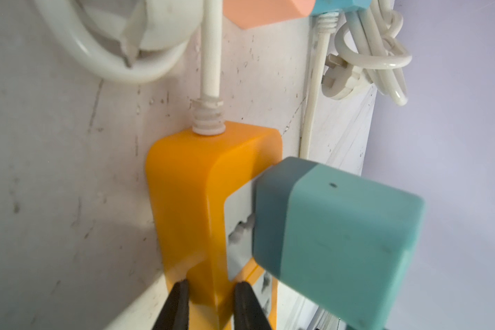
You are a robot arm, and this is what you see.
Q1. Measuring how far the orange strip at [185, 180] is from the light blue plug at [337, 231], with the tape's end hooked on the orange strip at [185, 180], which way does the tape run across the photo: left or right?
A1. right

Q2. If this image were projected onto a thin translucent screen, which side of the light blue plug at [337, 231] would the orange strip at [185, 180] seem to be on, left or right, to someone standing behind the screen?
A2. right

